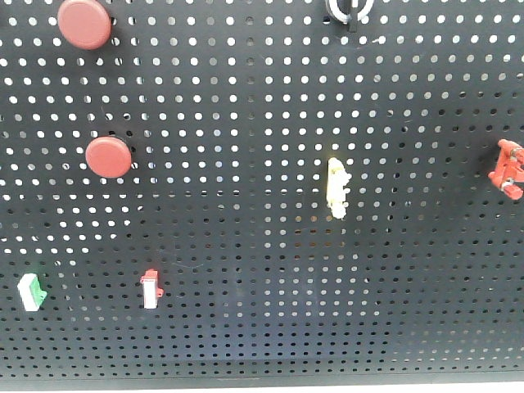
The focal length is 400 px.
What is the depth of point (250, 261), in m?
0.44
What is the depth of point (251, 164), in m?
0.39
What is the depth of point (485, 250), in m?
0.44
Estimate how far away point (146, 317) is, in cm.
46.8
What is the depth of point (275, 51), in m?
0.34
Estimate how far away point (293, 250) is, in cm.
43.1
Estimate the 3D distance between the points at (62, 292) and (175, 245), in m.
0.14
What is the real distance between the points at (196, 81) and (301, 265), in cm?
22.0
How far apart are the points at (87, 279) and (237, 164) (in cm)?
21.5
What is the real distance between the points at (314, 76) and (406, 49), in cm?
8.1
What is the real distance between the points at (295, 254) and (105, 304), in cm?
22.2
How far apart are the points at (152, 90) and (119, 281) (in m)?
0.22
